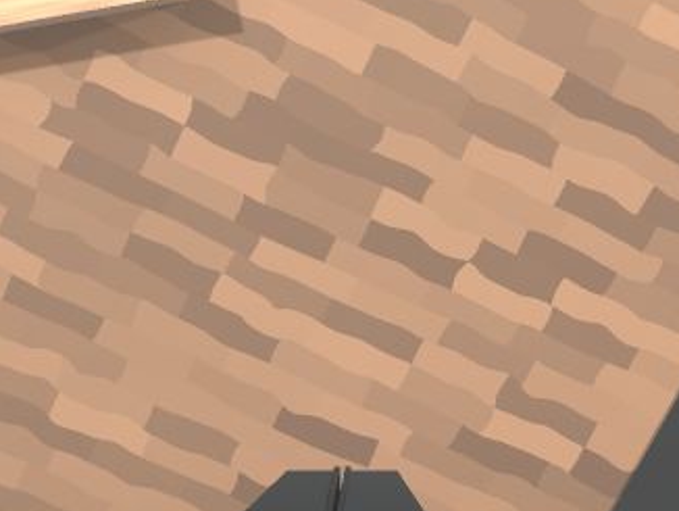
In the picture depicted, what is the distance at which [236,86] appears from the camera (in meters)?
0.410

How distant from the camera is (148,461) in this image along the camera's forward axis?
445 mm

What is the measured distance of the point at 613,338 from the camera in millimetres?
417

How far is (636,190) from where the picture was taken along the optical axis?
404 millimetres

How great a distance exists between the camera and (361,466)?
1.434ft

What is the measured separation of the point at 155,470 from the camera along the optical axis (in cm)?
44.5

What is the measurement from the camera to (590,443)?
16.78 inches

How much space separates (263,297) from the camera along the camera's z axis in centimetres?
42.6

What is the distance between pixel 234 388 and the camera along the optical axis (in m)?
0.435
